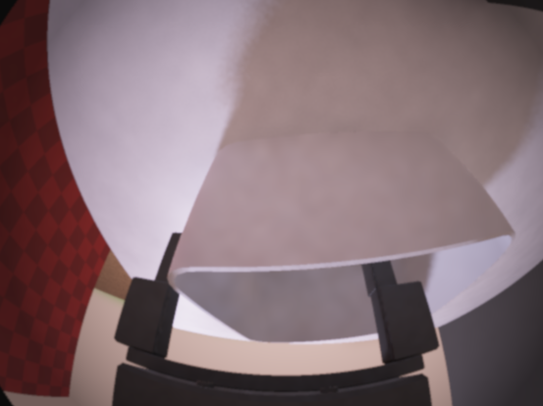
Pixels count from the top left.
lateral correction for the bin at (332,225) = Right: 0.019 meters
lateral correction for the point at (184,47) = Left: 0.036 meters
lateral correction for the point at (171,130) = Left: 0.053 meters
